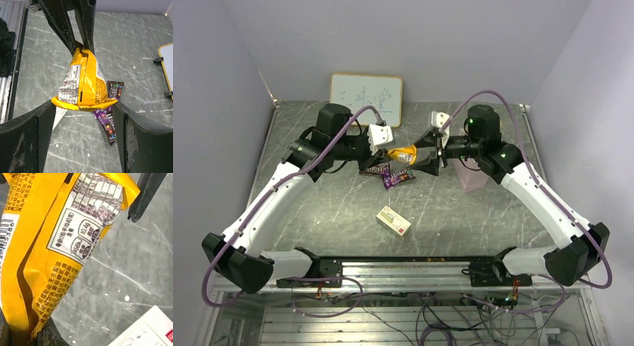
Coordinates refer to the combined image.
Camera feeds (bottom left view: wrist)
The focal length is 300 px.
Query: Along the viewing direction, how far away is the yellow packet seen at (56, 226) in meters? Digits only.
Result: 0.115
Query: Would you say point (4, 318) sits under 0.064 m away from the camera? Yes or no?
Result: no
Query: What's farther from the viewpoint: point (126, 192) or point (137, 333)?
Result: point (137, 333)
Query: What distance is point (15, 174) from the camera at in meters? Digits only.
Result: 0.133
